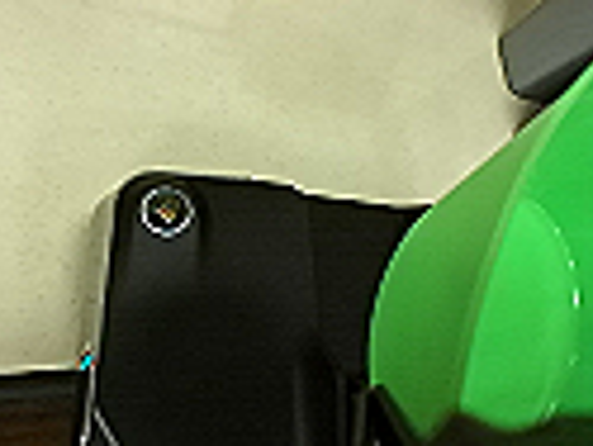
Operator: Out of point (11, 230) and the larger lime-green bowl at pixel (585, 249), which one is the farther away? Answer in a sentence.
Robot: As for point (11, 230) and the larger lime-green bowl at pixel (585, 249), the farther away is point (11, 230).
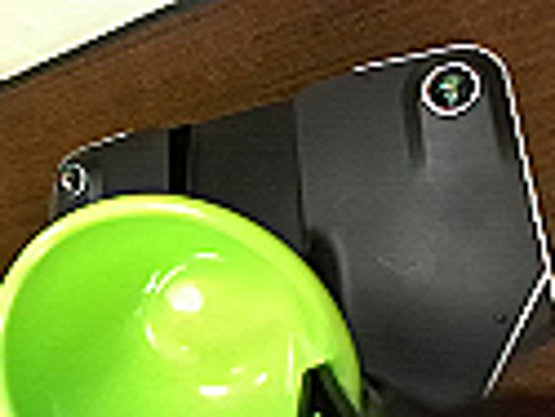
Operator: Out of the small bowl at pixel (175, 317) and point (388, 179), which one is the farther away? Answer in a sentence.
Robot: As for the small bowl at pixel (175, 317) and point (388, 179), the farther away is point (388, 179).
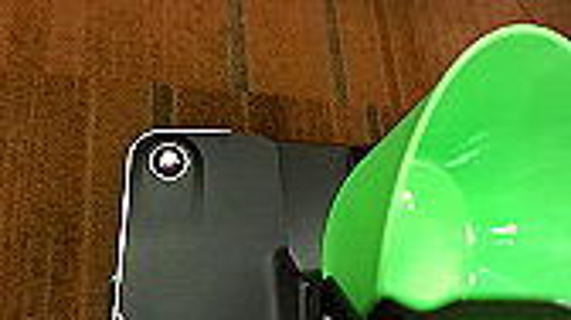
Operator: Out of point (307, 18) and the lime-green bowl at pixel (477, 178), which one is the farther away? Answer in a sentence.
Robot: As for point (307, 18) and the lime-green bowl at pixel (477, 178), the farther away is point (307, 18).
